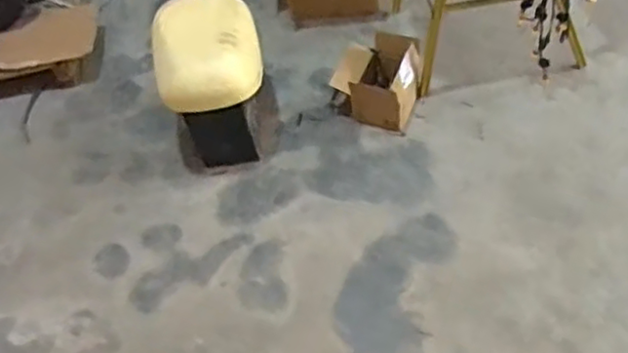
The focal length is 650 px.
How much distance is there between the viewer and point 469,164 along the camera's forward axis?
169.3 centimetres

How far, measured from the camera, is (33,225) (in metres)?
1.811

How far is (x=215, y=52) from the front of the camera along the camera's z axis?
1650mm

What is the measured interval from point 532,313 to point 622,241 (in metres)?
0.310

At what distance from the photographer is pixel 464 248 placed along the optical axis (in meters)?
1.644

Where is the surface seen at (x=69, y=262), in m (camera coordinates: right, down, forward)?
(-0.622, 0.223, 1.739)

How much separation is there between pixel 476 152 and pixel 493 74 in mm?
379

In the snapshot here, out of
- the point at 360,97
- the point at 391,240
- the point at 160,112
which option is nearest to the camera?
the point at 391,240

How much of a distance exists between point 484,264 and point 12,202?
1.288 m

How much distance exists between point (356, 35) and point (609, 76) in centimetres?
80.3

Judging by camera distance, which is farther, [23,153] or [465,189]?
[23,153]

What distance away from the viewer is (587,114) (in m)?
1.801

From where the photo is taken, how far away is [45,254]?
5.759 ft

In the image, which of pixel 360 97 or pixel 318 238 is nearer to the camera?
pixel 318 238

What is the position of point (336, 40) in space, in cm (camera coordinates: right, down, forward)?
(7.9, -44.7, 215.5)

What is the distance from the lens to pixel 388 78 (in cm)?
186.9

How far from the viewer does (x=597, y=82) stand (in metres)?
1.873

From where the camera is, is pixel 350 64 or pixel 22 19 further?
pixel 22 19

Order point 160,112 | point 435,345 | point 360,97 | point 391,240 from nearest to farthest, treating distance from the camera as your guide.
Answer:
point 435,345
point 391,240
point 360,97
point 160,112

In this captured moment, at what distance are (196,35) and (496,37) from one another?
0.863 metres

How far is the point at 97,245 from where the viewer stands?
5.807 ft

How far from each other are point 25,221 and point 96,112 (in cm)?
40.7

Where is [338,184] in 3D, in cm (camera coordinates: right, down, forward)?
(7.1, 2.3, 179.2)
